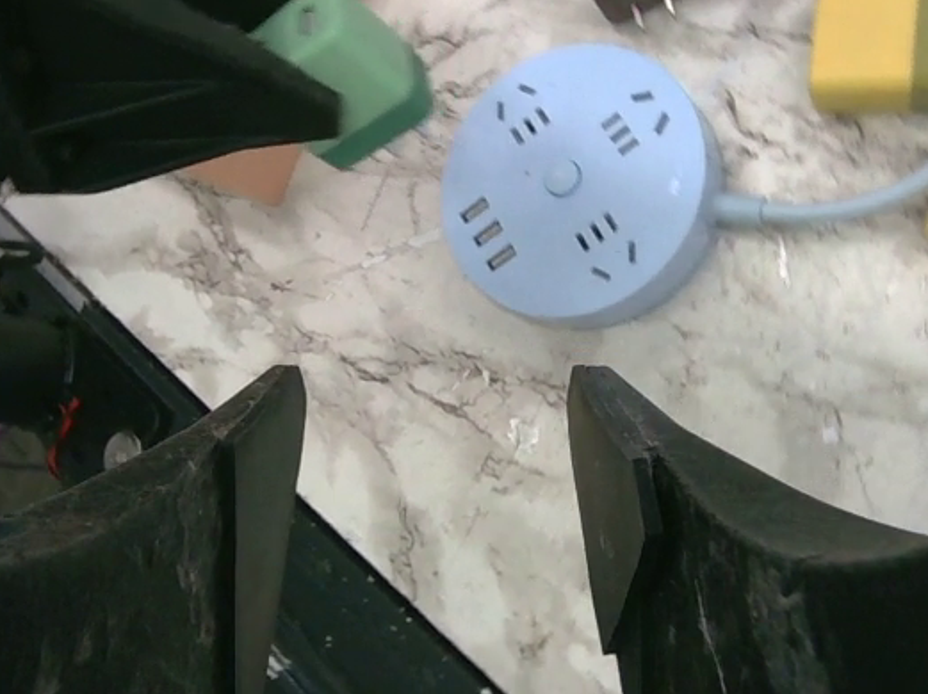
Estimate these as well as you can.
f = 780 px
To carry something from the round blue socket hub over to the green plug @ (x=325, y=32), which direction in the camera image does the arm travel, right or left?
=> left
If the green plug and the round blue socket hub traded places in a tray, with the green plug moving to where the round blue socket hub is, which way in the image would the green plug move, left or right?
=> right
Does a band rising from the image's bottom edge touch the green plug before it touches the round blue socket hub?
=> no
